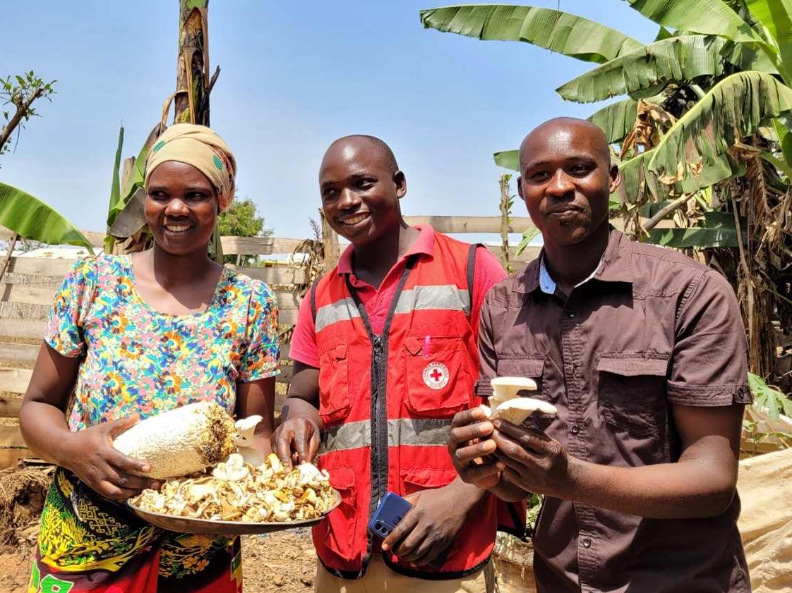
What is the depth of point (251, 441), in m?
1.98
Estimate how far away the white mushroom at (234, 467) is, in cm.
186.3
